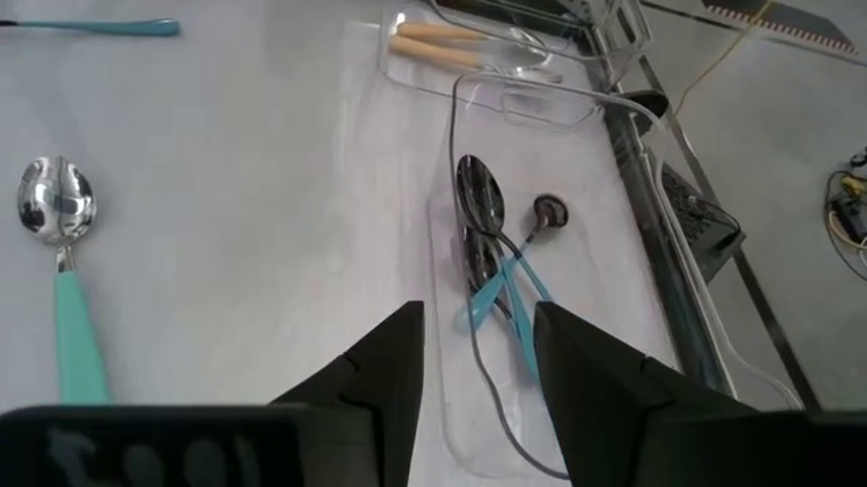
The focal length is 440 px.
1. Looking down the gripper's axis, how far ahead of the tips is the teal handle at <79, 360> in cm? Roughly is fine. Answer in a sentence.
Along the gripper's pointing direction, the teal handle at <79, 360> lies ahead of the fingertips by 10 cm.
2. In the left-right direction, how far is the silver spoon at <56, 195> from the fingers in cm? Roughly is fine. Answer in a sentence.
The lateral shift required before the jaws line up with the silver spoon at <56, 195> is 26 cm to the left.
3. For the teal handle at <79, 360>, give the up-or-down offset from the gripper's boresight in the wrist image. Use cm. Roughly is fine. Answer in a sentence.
In the end effector frame, the vertical misalignment between the approach axis and the teal handle at <79, 360> is 9 cm down.
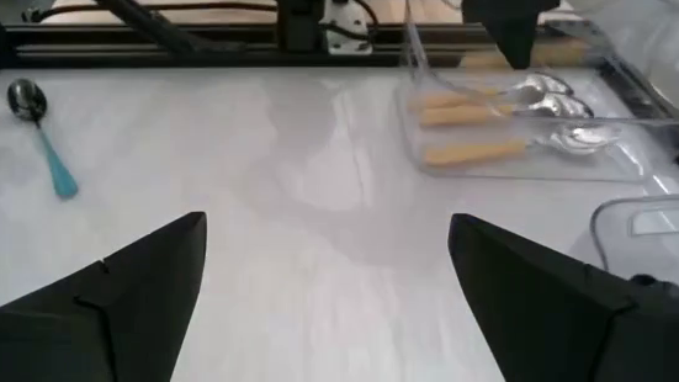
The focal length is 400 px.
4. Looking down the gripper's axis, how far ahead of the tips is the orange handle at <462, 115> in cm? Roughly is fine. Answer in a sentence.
Along the gripper's pointing direction, the orange handle at <462, 115> lies ahead of the fingertips by 32 cm.
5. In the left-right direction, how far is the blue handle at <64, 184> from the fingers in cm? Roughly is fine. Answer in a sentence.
The lateral shift required before the jaws line up with the blue handle at <64, 184> is 22 cm to the left.
